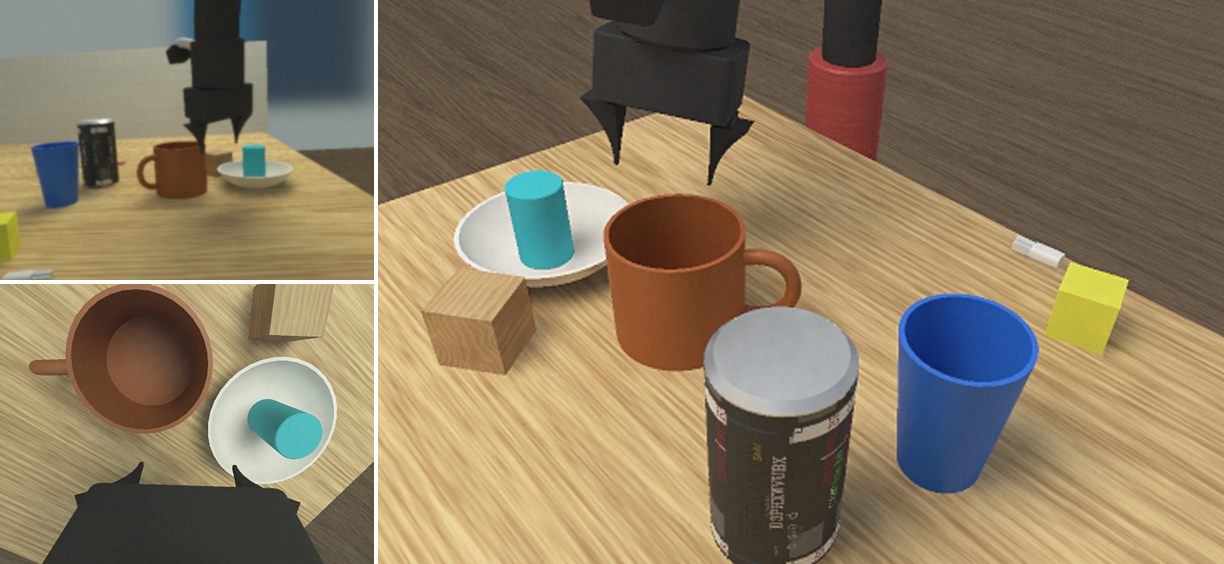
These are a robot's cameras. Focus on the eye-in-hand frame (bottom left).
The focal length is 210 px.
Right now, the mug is 11 cm from the gripper tips.
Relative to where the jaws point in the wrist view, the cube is 10 cm up.
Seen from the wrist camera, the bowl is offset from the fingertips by 8 cm to the right.
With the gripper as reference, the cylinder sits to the right.
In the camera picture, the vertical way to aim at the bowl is up.
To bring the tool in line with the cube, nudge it right.
